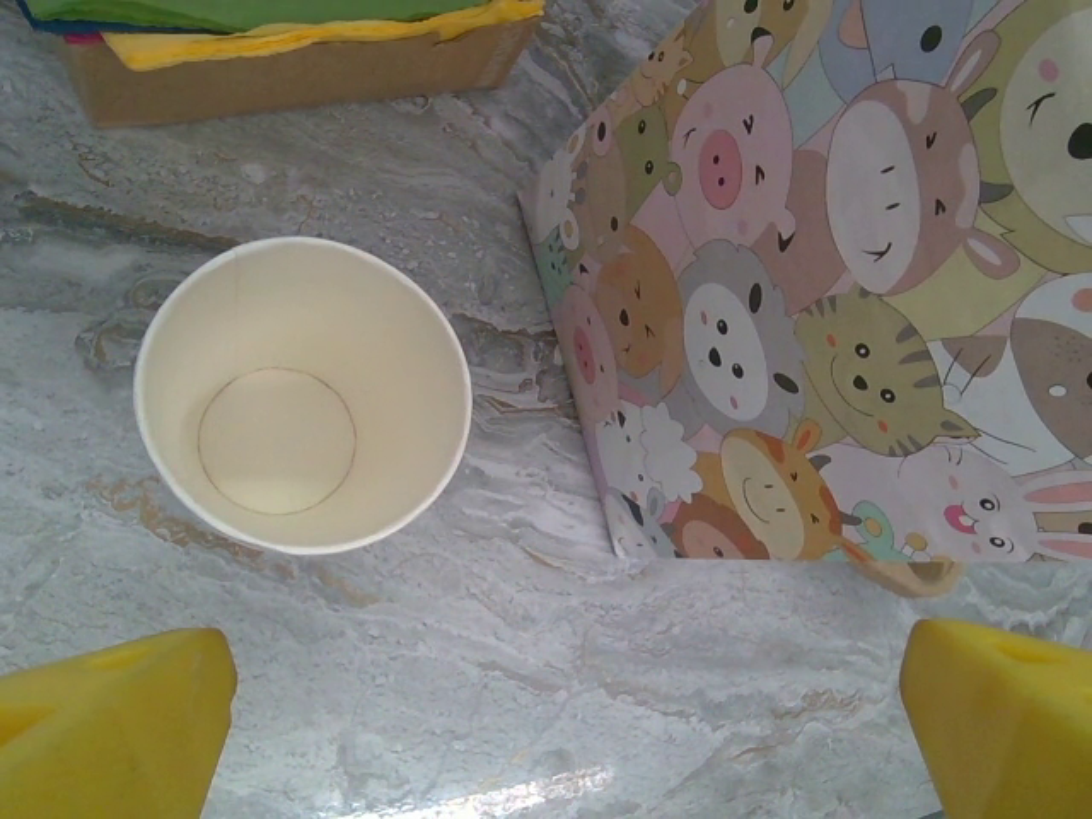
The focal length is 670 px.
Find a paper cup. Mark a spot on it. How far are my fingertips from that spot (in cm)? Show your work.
Where the fingertips would meet: at (563, 662), depth ~ 9.3 cm
Paper cup: at (301, 391), depth ~ 28.1 cm
Forward = object depth - fingertip depth = 28.1 - 9.3 = 18.8 cm
Right of the fingertips ~ -10.8 cm
Down from the fingertips ~ -4.3 cm
Total distance = sqrt(forward**2 + right**2 + down**2) = sqrt(18.8**2 + (-10.8)**2 + (-4.3)**2) = 22.1 cm
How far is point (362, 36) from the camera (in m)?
0.278
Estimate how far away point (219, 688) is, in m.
0.091
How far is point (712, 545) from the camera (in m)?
0.291
